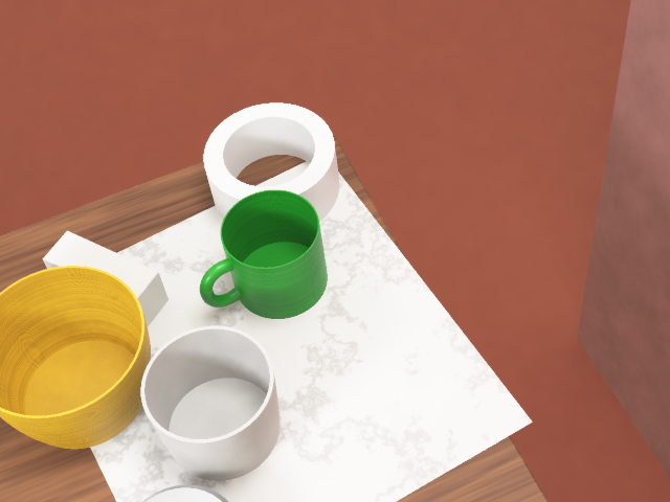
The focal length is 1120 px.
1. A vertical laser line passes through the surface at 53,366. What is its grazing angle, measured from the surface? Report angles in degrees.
90°.
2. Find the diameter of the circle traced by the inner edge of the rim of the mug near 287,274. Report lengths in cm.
7 centimeters.
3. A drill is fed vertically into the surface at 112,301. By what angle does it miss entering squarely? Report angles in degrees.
80°.
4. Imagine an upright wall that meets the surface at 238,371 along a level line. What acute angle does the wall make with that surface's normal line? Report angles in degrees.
85°.
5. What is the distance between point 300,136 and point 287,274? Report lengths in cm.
16 centimeters.
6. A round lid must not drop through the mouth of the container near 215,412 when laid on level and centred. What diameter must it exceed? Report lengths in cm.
9 centimeters.
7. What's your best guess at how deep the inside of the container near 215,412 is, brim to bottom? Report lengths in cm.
6 centimeters.
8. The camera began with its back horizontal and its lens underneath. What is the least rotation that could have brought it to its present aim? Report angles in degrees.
37°.
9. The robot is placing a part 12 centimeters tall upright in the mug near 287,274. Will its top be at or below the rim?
No.
